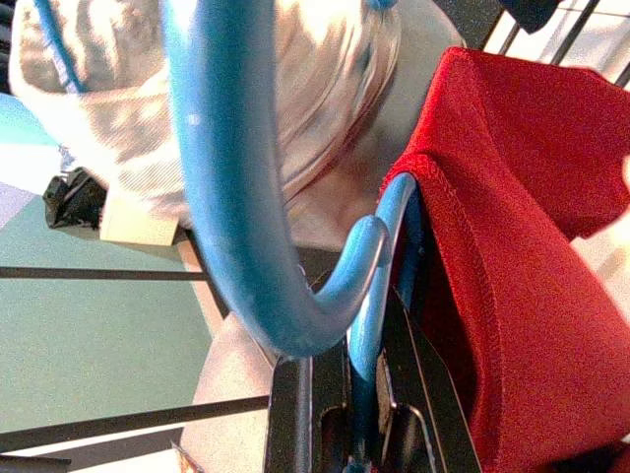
the point at x=254, y=349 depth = 95.5 cm.
the point at x=211, y=103/the point at x=500, y=346 farther from lens = The point at x=500, y=346.
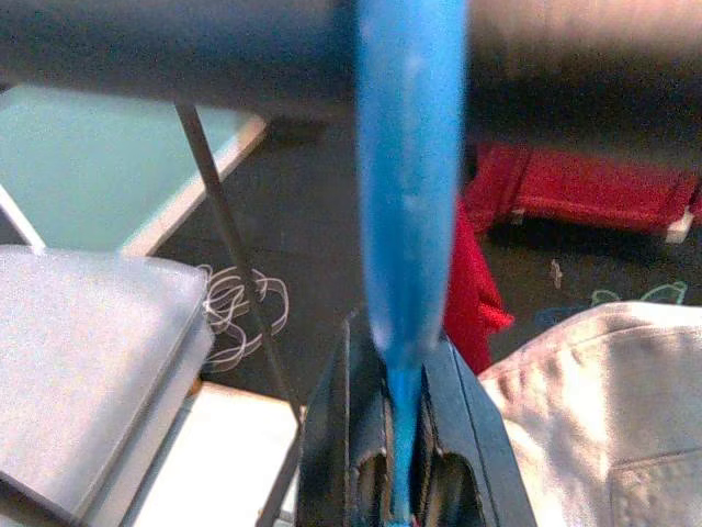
the point at x=657, y=215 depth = 106.7 cm.
the point at x=682, y=66/the point at x=194, y=423 farther from lens = The point at x=194, y=423.
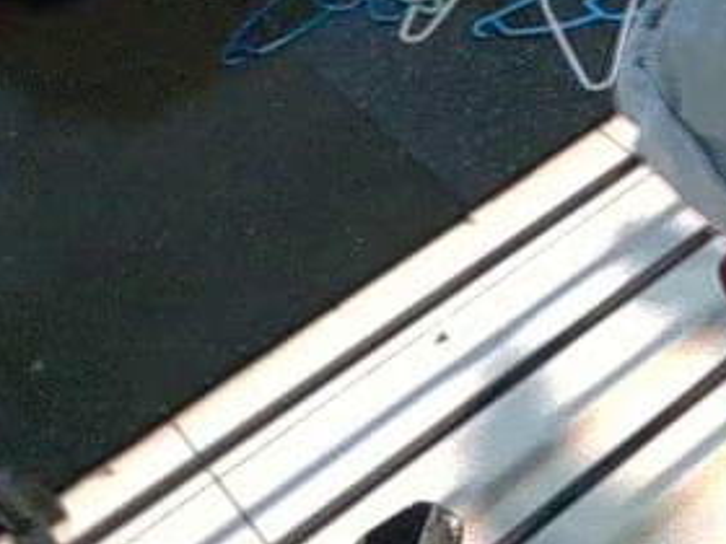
the point at x=169, y=462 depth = 102.5 cm.
the point at x=615, y=400/the point at x=379, y=19 farther from lens = The point at x=379, y=19.
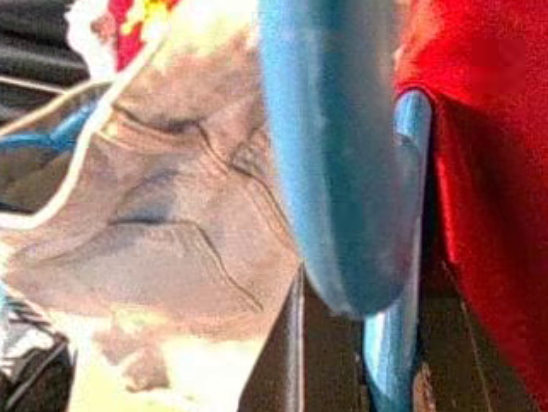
the point at x=325, y=46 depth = 5.3 cm.
the point at x=482, y=45/the point at x=451, y=378 farther from lens = The point at x=482, y=45.
